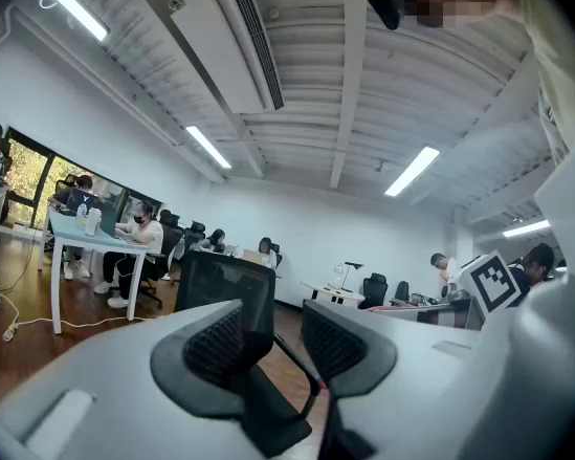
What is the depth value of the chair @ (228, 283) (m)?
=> 0.596 meters
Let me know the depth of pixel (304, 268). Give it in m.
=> 2.954 meters
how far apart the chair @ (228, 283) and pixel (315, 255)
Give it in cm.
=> 251.5 centimeters
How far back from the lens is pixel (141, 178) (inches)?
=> 87.6 inches
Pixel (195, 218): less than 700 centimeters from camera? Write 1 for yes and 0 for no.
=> 1
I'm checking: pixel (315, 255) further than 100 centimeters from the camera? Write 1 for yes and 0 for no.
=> 1
